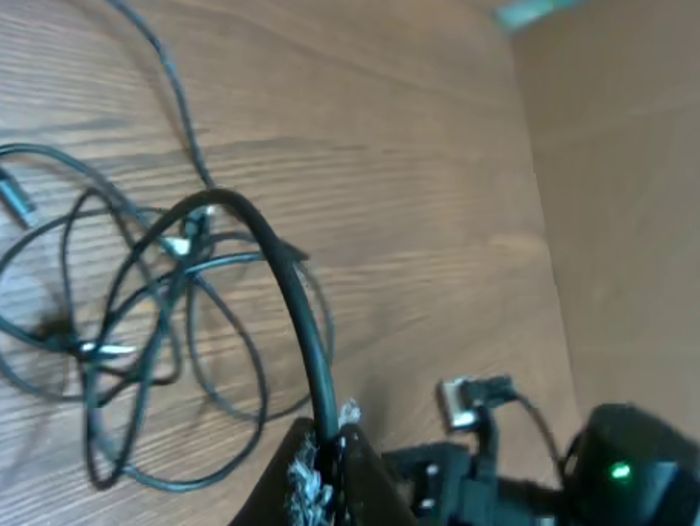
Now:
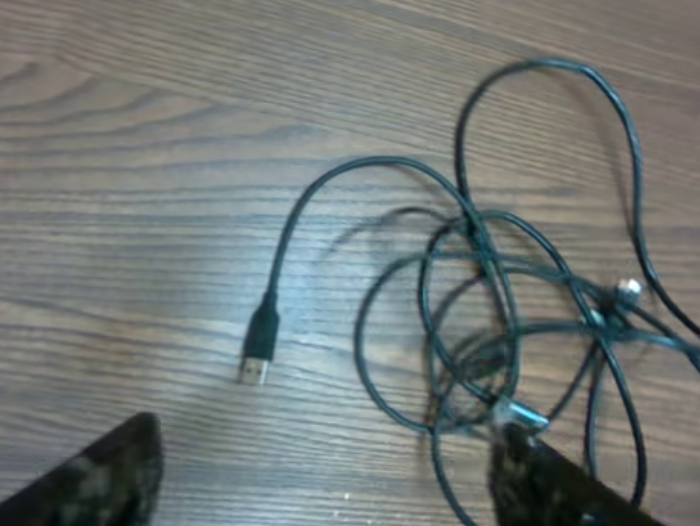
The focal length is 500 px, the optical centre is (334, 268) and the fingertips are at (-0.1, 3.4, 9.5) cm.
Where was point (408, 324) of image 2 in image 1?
out of view
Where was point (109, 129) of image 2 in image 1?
out of view
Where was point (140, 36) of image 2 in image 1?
out of view
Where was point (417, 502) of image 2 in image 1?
[17, 490]
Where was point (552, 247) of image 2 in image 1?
[108, 184]
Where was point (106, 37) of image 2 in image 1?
out of view
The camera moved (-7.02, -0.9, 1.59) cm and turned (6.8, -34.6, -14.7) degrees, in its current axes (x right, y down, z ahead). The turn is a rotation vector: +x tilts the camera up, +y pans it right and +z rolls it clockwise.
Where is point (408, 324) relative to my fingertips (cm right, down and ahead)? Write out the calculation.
Same point in image 1: out of view, so can't triangulate
Depth ≈ 29.4 cm
Right of the camera = (x - centre x) · depth / focal length = (408 - 334) · 29.4 / 500 = 4.4 cm
Down from the camera = (y - centre y) · depth / focal length = (324 - 268) · 29.4 / 500 = 3.3 cm
Offset = (right, down, depth) - fingertips = (4.4, 3.3, 29.4) - (-0.1, 3.4, 9.5) = (4.5, -0.1, 19.9) cm
Between the fingers? no
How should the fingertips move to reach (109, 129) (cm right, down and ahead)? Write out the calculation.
Same point in image 1: out of view, so can't triangulate
Depth ≈ 26.3 cm
Right of the camera = (x - centre x) · depth / focal length = (109 - 334) · 26.3 / 500 = -11.8 cm
Down from the camera = (y - centre y) · depth / focal length = (129 - 268) · 26.3 / 500 = -7.3 cm
Offset = (right, down, depth) - fingertips = (-11.8, -7.3, 26.3) - (-0.1, 3.4, 9.5) = (-11.7, -10.7, 16.8) cm
Between the fingers? no
